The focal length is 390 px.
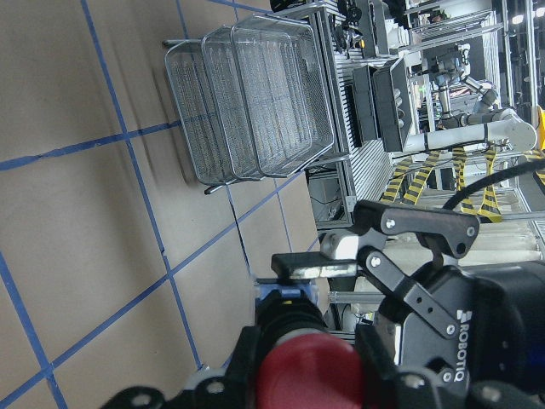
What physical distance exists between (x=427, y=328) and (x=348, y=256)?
5.5 cm

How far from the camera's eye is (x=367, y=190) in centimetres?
205.0

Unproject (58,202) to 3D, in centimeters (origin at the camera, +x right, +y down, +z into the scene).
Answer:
(-27.5, -0.5, 50.1)

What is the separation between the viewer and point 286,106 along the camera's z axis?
0.897 metres

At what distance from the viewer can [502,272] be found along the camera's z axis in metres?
0.206

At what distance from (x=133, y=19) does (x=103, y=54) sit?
0.104 metres

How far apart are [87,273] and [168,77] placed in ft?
1.230

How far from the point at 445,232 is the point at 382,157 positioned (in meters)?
2.375

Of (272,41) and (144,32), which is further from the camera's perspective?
(272,41)

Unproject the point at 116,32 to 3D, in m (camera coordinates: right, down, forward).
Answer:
(-0.245, -0.268, 0.610)

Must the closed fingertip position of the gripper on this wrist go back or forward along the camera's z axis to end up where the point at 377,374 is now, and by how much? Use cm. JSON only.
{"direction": "back", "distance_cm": 4.6}

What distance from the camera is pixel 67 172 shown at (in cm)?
51.7

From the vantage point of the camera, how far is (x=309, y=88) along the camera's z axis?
0.917 metres

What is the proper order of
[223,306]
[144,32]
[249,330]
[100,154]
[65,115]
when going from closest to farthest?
[249,330] < [65,115] < [100,154] < [144,32] < [223,306]

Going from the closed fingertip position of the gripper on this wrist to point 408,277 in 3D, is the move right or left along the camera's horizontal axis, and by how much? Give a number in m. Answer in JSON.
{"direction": "right", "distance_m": 0.053}

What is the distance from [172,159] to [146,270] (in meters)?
0.202

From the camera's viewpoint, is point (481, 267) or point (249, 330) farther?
point (481, 267)

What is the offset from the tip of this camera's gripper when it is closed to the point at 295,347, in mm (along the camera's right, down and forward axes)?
(-6, -12, -34)

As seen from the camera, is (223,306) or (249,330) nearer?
(249,330)

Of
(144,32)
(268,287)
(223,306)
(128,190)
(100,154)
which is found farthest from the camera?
(223,306)

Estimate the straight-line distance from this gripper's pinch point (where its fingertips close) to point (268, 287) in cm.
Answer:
3.2

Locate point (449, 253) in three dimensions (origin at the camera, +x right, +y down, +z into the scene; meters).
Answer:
(0.089, 0.024, 0.201)

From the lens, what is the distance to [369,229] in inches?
7.48

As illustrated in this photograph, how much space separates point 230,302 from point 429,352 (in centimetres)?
67.3

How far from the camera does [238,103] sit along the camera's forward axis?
67.8cm

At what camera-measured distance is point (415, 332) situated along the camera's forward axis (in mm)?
194

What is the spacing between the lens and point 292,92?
36.08 inches
